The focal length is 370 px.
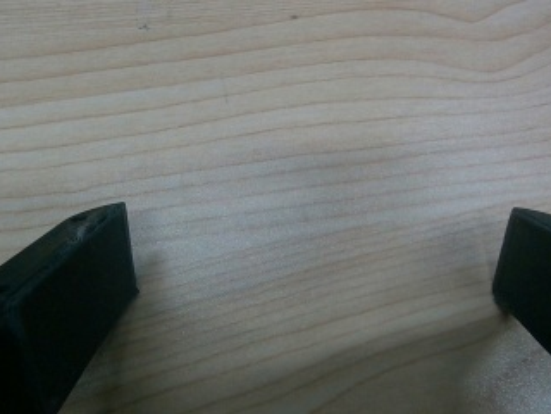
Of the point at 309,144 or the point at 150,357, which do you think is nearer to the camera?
the point at 150,357

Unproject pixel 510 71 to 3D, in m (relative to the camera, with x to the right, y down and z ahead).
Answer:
(0.081, -0.046, 0.126)

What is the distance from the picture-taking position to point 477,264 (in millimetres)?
98

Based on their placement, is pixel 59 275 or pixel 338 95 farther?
pixel 338 95

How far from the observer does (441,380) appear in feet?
0.28

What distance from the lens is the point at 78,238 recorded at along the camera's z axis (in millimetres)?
69

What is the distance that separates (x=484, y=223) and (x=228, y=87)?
0.290 ft

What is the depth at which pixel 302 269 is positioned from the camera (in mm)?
98

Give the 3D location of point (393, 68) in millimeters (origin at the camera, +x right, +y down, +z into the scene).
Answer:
(40, -48, 127)

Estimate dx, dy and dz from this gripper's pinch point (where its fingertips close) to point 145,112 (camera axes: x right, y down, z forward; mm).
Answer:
(-53, -36, 6)

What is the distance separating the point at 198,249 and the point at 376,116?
69mm

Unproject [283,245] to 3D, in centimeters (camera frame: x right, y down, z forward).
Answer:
(0.2, 1.0, 10.1)

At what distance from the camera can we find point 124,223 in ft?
0.27

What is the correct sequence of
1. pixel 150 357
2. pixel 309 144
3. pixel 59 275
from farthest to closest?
pixel 309 144
pixel 150 357
pixel 59 275

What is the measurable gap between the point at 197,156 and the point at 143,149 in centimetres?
1.7

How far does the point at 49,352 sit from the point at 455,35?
0.15m

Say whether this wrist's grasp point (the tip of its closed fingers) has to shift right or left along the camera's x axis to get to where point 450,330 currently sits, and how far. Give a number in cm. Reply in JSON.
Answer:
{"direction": "right", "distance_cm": 3.2}

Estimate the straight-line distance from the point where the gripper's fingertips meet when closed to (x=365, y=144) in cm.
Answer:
3.1

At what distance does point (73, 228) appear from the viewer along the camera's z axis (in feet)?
0.24

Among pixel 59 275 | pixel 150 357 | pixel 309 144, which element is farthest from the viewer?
pixel 309 144

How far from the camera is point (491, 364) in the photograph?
8.8 cm

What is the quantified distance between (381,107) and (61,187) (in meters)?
0.10

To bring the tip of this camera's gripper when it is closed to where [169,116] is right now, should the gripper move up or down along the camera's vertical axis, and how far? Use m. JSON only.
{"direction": "up", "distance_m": 0.035}

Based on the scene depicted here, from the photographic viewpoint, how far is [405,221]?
0.10 m

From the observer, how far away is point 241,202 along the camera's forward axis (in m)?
0.11

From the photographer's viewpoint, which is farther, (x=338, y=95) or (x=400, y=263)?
(x=338, y=95)

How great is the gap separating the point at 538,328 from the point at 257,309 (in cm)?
6.1
